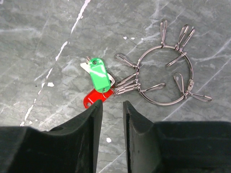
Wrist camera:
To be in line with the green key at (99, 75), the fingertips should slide 2.2 cm left.
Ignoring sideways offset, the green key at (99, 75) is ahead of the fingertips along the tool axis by 4.8 cm.
